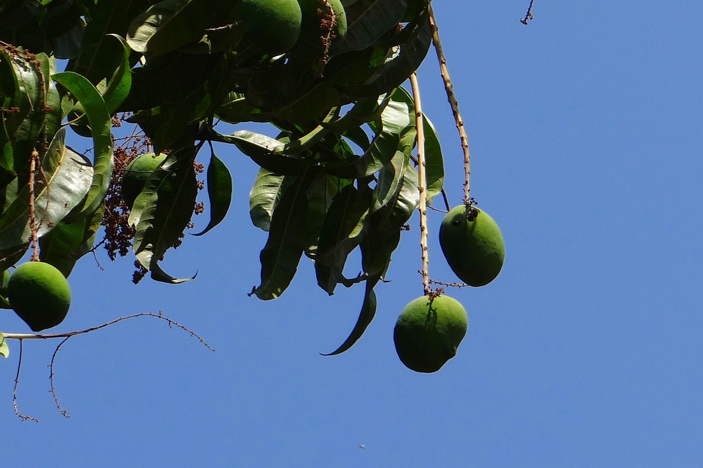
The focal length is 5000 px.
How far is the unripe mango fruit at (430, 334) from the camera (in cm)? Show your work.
Edge pixels: (430, 295), (430, 373)
Real size ≈ 8.4 cm
Size in pixels = 373 − 295 = 78 px
Distance = focal length × real size / size in pixels = 5000 × 8.4 / 78 = 538.5 cm
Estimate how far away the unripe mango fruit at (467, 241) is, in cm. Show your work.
Edge pixels: (472, 205), (472, 286)
Real size ≈ 8.9 cm
Size in pixels = 286 − 205 = 81 px
Distance = focal length × real size / size in pixels = 5000 × 8.9 / 81 = 549.4 cm
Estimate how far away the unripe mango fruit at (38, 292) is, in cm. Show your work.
Edge pixels: (38, 261), (38, 332)
Real size ≈ 7.5 cm
Size in pixels = 332 − 261 = 71 px
Distance = focal length × real size / size in pixels = 5000 × 7.5 / 71 = 528.2 cm
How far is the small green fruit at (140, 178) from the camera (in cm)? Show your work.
Edge pixels: (163, 153), (127, 207)
Real size ≈ 7.6 cm
Size in pixels = √((163 − 127)² + (207 − 153)²) = 65 px
Distance = focal length × real size / size in pixels = 5000 × 7.6 / 65 = 584.6 cm
